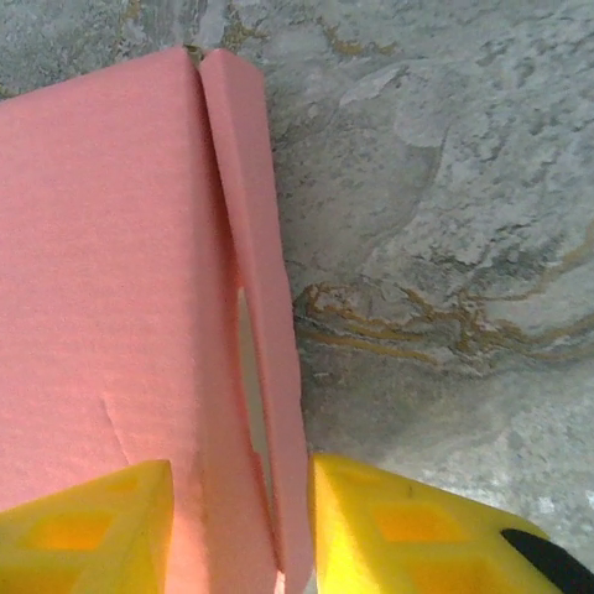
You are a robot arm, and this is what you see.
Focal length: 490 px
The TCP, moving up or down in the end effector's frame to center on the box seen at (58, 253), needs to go 0.032 m up.
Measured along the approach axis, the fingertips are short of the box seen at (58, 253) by 0.042 m.
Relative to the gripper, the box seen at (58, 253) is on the left.
